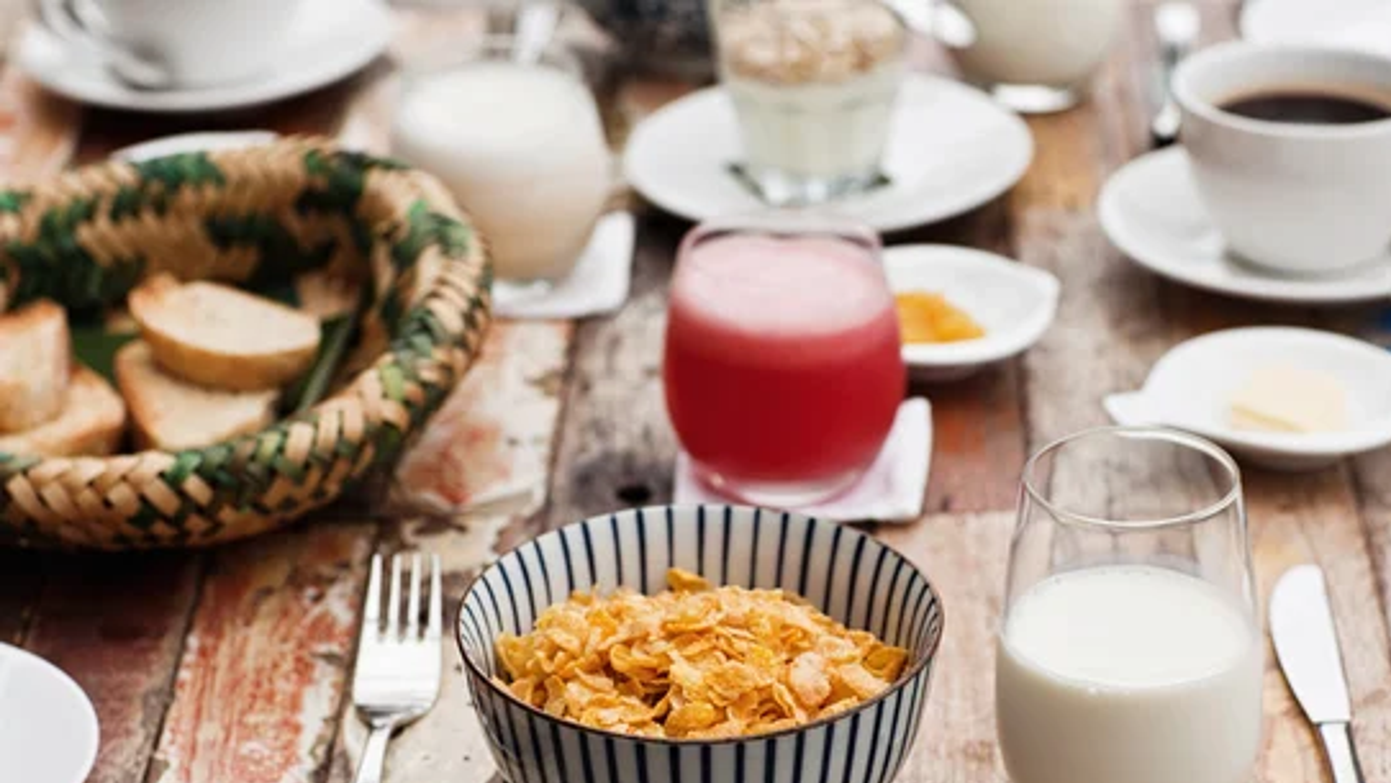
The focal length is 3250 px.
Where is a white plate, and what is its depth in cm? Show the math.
Position in the image: (920, 157)
Edges: (627, 163), (1027, 152)
Size in the image = sqrt((1027 - 627)^2 + (163 - 152)^2) = 400 px
Real size ≈ 15.5 cm
Depth = focal length * real size / size in the image = 3250 * 15.5 / 400 = 125.9 cm
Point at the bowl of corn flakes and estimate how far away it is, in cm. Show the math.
Position in the image: (699, 681)
Edges: (473, 686), (930, 676)
Size in the image = sqrt((930 - 473)^2 + (686 - 676)^2) = 457 px
Real size ≈ 11.9 cm
Depth = focal length * real size / size in the image = 3250 * 11.9 / 457 = 84.6 cm
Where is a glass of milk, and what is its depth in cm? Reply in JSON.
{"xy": [1130, 640], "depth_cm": 85.3}
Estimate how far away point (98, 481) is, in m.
0.944
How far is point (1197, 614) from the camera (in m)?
0.859
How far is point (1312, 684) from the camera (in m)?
0.932
